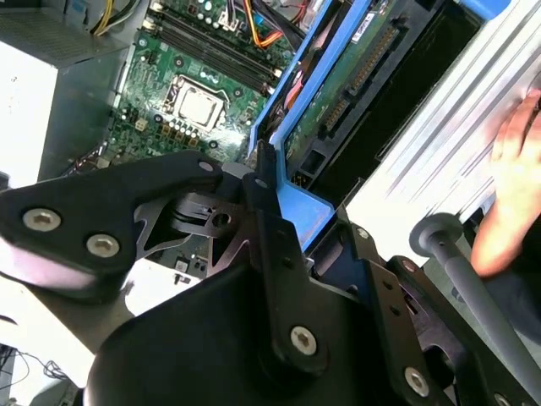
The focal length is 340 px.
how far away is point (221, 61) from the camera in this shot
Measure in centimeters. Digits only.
37.7

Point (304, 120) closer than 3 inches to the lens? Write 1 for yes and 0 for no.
0

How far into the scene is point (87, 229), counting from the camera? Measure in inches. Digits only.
2.7

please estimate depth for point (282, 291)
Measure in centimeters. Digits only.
7.2

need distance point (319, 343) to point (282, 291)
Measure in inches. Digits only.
0.5

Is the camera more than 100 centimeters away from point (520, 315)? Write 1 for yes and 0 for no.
0

